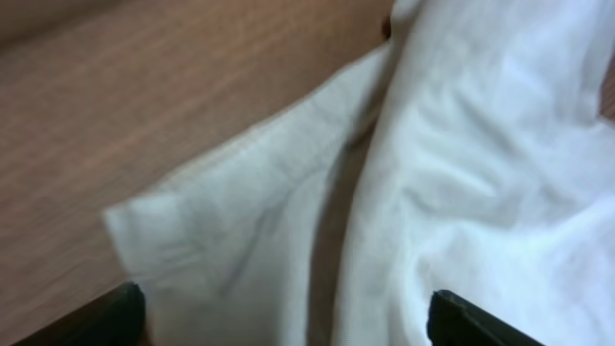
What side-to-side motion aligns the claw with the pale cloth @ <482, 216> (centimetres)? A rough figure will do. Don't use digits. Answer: right ten centimetres
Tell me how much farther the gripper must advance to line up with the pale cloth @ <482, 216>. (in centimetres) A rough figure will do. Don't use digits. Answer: seven centimetres
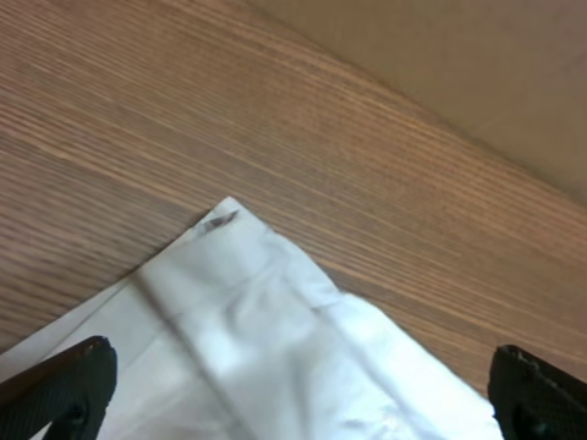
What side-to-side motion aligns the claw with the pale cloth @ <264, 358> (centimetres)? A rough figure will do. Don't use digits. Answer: left two centimetres
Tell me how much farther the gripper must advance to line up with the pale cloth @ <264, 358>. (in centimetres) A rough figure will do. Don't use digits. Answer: eight centimetres
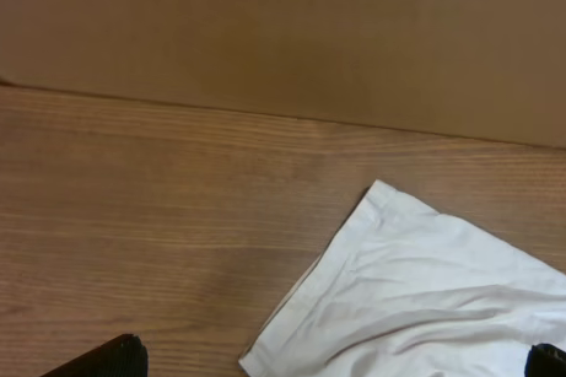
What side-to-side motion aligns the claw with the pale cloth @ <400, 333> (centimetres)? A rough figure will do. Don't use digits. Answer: right seven centimetres
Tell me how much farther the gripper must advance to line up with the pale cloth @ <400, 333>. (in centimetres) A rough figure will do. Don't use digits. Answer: twenty-six centimetres
